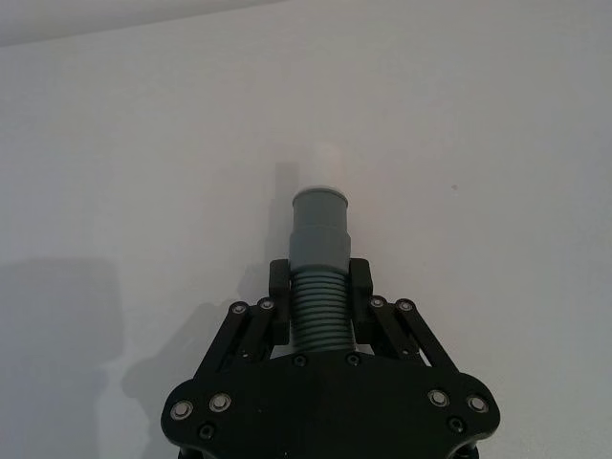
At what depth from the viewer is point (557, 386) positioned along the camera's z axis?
159 millimetres

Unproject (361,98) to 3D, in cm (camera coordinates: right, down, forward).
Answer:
(3.7, -8.7, 24.8)

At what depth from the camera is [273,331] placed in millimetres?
146

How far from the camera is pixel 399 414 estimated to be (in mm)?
97

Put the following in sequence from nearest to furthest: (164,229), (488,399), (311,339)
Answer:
(488,399) < (311,339) < (164,229)

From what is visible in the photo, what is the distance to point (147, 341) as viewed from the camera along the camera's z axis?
178mm

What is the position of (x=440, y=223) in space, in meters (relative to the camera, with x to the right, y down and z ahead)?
(0.072, -0.004, 0.201)

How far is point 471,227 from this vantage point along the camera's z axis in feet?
0.651

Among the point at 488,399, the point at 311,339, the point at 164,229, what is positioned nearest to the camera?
the point at 488,399

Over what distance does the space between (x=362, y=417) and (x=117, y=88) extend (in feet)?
0.887

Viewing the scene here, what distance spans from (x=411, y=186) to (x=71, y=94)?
9.58 inches

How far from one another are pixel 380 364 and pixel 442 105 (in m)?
0.188

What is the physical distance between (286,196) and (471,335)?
118 mm

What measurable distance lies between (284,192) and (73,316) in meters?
0.125

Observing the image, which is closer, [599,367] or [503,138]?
[599,367]

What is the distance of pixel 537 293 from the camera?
0.180 m

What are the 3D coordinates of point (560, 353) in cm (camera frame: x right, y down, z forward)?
(11.4, 5.4, 16.6)

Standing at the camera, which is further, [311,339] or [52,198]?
[52,198]

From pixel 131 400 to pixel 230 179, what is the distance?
0.408 ft

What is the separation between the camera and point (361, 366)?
4.42 inches

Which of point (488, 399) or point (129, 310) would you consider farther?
point (129, 310)

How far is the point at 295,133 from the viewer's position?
9.32 inches

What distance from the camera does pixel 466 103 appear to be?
24.1 centimetres
